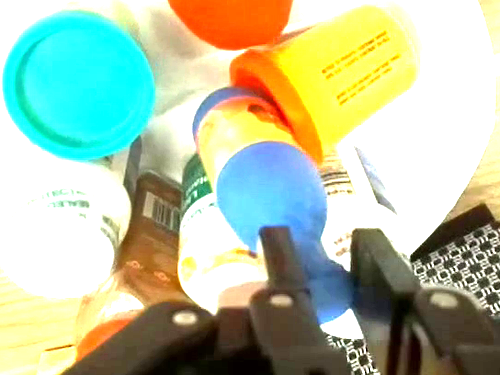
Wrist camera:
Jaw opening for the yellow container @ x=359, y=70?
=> around 0.038m
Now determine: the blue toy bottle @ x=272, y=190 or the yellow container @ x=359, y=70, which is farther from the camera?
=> the yellow container
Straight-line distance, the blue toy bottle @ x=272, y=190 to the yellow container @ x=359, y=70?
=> around 0.067m
